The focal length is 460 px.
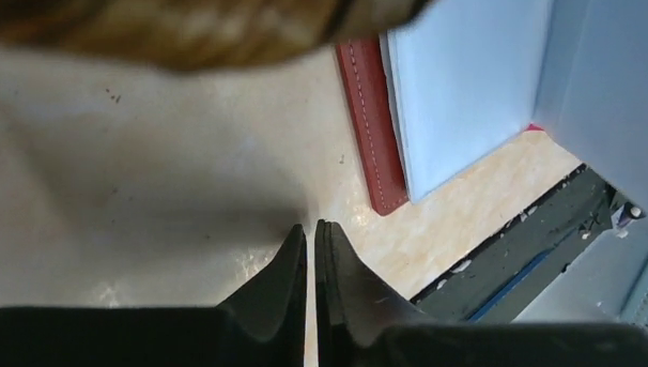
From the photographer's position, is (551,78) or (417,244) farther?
(417,244)

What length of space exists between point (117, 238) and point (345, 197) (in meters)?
0.077

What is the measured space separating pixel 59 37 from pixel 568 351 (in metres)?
0.088

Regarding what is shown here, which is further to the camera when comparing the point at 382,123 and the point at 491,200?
the point at 491,200

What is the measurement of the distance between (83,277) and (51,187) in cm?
2.6

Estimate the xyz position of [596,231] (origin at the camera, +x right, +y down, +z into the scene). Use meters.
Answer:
(0.233, 0.041, 0.396)

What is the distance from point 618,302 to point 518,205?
1.934 feet

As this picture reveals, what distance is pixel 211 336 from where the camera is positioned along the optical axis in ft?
0.111

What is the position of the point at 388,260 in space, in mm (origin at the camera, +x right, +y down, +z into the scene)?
(28, 33, 202)

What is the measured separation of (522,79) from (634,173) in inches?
1.99

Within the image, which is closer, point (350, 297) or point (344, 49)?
point (350, 297)

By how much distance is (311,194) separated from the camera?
0.148 metres

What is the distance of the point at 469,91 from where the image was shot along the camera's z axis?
0.522ft

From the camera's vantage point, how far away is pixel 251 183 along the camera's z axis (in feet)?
0.425

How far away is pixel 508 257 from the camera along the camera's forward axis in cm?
29.9

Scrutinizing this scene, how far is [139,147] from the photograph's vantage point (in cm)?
10.2

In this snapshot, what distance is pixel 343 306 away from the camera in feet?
0.283

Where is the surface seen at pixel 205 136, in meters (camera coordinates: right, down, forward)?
(-0.029, -0.011, 0.112)

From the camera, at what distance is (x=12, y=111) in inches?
3.26

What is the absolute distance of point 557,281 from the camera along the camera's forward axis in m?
0.399

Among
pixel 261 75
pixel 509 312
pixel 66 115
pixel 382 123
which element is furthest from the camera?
pixel 509 312

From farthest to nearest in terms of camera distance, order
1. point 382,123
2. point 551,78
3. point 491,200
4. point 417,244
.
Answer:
1. point 491,200
2. point 417,244
3. point 551,78
4. point 382,123
